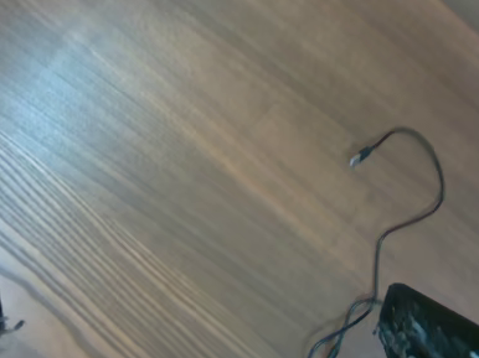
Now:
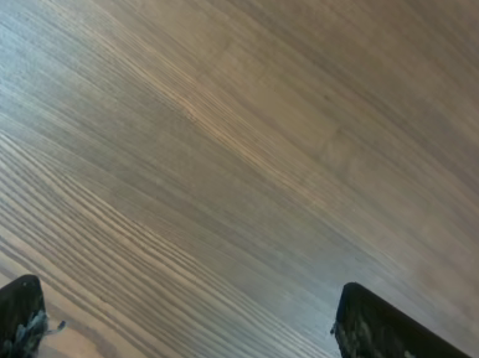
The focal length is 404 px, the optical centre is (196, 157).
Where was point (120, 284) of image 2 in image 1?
[153, 329]
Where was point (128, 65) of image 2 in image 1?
[176, 124]
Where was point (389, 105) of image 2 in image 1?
[420, 173]
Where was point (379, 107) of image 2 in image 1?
[410, 174]
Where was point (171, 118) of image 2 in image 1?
[212, 174]
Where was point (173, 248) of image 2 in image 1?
[205, 298]
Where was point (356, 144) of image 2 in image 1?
[388, 209]
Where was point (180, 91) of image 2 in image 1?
[221, 149]
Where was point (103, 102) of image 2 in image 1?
[151, 155]
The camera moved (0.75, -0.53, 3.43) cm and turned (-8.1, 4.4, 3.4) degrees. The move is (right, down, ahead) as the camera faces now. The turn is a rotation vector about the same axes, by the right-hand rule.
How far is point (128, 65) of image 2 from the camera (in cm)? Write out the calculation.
Match in image 1: (176, 124)
Lens distortion: small
Corrected for the turn = (176, 124) rotated by (8.1, -4.4, -3.4) degrees = (140, 67)
Parallax in x = 140 − 128 = 12 px
Pixels from centre = 140 − 196 = -56 px
Depth = (focal length × move right − pixels from centre × move ahead) / parallax = (404 × 0.75 − (-56) × 3.43) / 12 = (303 − (-192.08)) / 12 = 495.08 / 12 = 41.3 cm
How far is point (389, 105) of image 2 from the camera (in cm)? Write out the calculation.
Match in image 1: (420, 173)
Lens distortion: small
Corrected for the turn = (420, 173) rotated by (8.1, -4.4, -3.4) degrees = (381, 104)
Parallax in x = 381 − 389 = -8 px, too small to triangulate
Estimated depth ≈ 49.7 cm
